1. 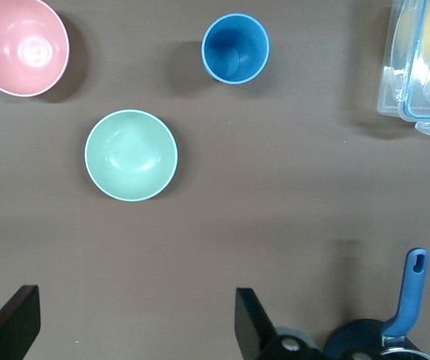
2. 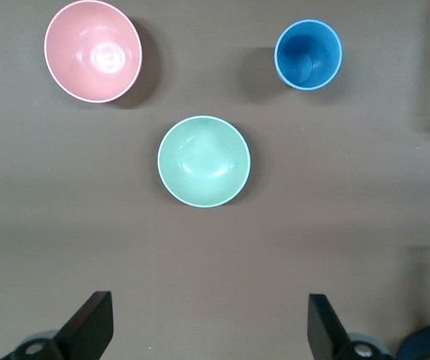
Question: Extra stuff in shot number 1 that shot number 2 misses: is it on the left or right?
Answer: right

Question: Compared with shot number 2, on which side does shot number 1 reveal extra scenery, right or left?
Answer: right

